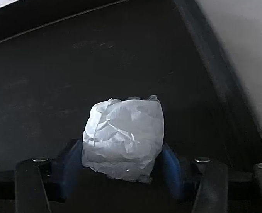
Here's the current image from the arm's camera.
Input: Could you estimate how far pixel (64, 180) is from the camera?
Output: 9.5 centimetres
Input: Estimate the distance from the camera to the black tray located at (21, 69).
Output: 21.1 centimetres
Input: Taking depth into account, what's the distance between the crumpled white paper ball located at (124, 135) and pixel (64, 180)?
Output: 3.5 centimetres
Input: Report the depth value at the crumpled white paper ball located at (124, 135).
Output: 12.0 centimetres
